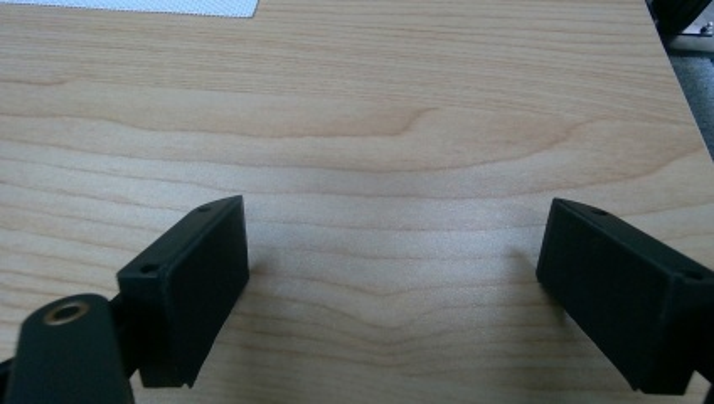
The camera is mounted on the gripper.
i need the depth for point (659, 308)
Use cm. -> 6.1
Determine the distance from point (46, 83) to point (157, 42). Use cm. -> 4.3
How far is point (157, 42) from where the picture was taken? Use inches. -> 5.8
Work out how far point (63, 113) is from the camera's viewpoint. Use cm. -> 13.1
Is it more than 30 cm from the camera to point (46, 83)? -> no
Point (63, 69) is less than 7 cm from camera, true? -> no
